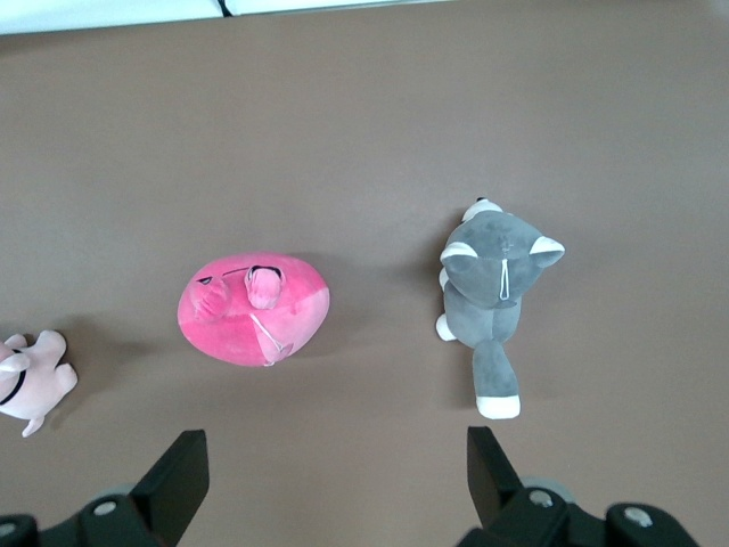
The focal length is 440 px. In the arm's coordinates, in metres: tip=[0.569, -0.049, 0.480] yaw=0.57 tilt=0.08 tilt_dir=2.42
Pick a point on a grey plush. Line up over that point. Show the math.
Grey plush: at (494, 255)
Spot straight below the gripper: (364, 304)
Error right in the image ≈ 0.149 m
Error up in the image ≈ 0.068 m
Image right, in the arm's axes = (cos(yaw), sin(yaw)) = (cos(0.57), sin(0.57)) = (0.842, 0.540)
Image up, in the arm's axes = (-sin(yaw), cos(yaw)) = (-0.540, 0.842)
Move = error right × image right + error up × image up = 0.149 × (0.842, 0.540) + 0.068 × (-0.540, 0.842) = (0.089, 0.138) m
Target = tip + move = (0.569, -0.049) + (0.089, 0.138) = (0.658, 0.089) m
Length of the move = √(0.089² + 0.138²) = 0.164 m
Lined up already (within 0.02 m)? 0.164 ≥ 0.02, so no
